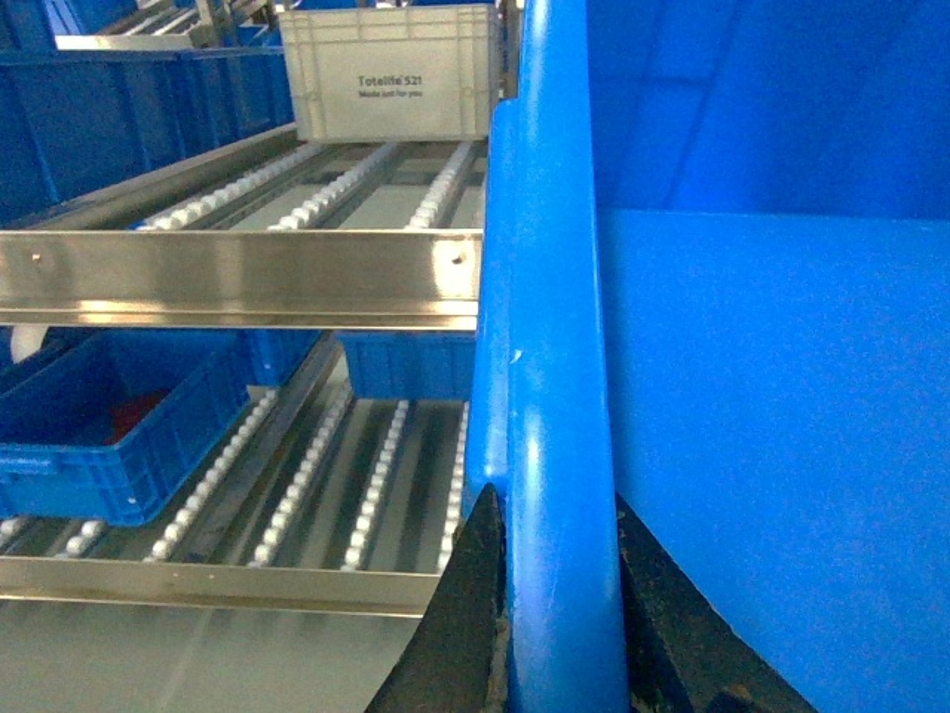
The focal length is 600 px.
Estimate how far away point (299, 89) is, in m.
1.164
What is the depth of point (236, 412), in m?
1.271
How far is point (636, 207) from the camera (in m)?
0.306
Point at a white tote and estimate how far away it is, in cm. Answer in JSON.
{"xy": [389, 72], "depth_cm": 114.1}
